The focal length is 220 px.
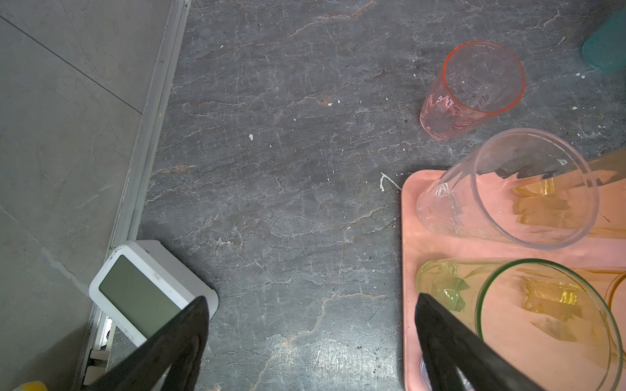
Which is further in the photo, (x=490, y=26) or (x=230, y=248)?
(x=490, y=26)

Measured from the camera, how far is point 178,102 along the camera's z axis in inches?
14.12

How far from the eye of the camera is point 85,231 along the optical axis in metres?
0.329

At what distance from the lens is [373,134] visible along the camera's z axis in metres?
0.324

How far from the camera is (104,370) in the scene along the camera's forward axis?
0.972ft

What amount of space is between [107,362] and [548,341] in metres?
0.474

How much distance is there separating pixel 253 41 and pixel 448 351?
1.432 ft

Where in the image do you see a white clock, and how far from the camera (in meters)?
(149,291), 0.252 meters

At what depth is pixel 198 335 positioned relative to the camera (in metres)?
0.086

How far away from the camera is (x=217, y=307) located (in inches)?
11.35

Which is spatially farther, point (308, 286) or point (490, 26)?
point (490, 26)

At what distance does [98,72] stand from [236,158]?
243mm

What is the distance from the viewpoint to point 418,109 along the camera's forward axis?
0.327 meters

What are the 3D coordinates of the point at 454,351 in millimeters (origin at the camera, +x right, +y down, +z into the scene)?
(45, 49, 70)

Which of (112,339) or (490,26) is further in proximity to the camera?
(490,26)

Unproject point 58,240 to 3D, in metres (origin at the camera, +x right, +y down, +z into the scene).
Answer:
(-0.345, 0.070, 0.297)

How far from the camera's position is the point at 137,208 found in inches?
13.05

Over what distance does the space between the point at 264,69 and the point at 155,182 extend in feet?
0.776
